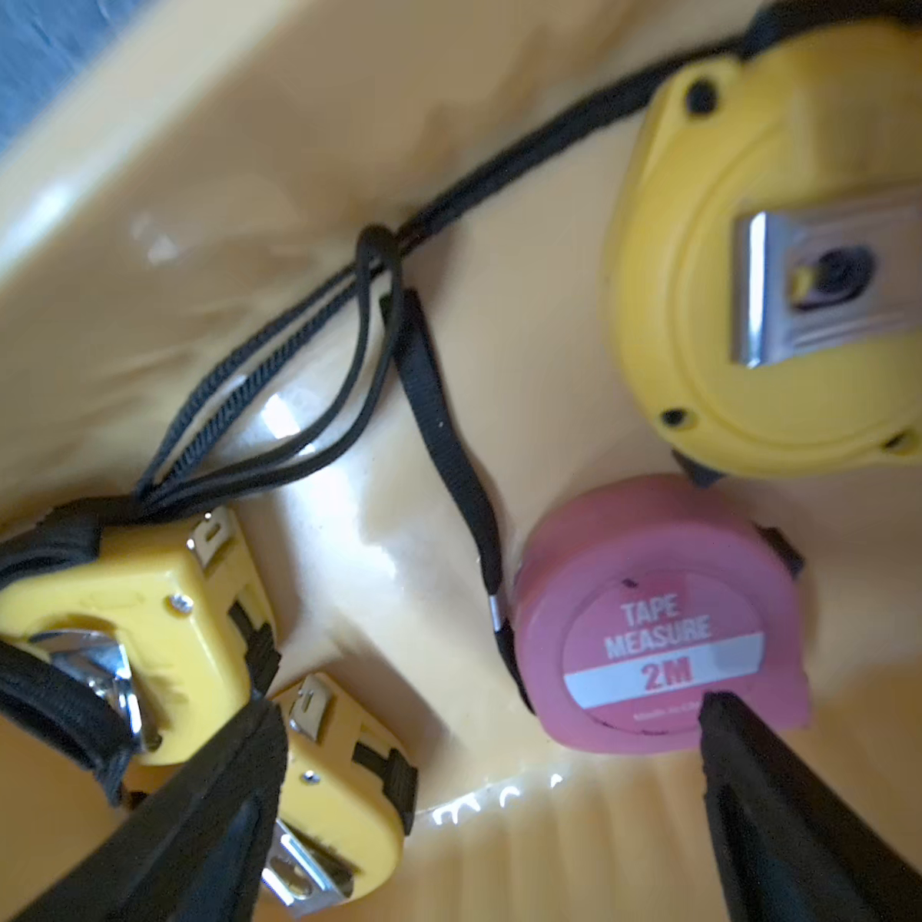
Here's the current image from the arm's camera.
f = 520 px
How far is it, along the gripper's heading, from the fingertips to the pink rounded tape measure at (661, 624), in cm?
1.5 cm.

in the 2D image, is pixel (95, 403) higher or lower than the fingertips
Higher.

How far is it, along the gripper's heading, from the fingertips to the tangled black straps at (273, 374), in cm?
3.6 cm.

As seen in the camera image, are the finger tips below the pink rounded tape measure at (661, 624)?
Yes.

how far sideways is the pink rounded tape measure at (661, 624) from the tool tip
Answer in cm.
Right: 3.4 cm.

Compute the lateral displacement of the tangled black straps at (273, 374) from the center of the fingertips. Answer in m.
Left: 0.044 m.

